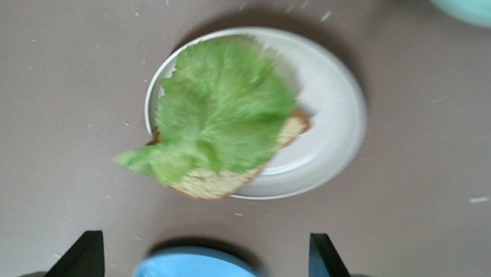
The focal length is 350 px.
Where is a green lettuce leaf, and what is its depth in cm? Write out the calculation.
Position in the image: (225, 105)
Opposite edges: (161, 86), (272, 154)
Span in pixels = sqrt((272 - 161)^2 + (154 - 86)^2) = 130 px
Real span ≈ 11.0 cm
Depth = focal length * real span / span in pixels = 350 * 11.0 / 130 = 29.6 cm
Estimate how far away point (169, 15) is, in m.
0.295
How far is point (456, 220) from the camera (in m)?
0.411
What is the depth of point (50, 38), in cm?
32.1
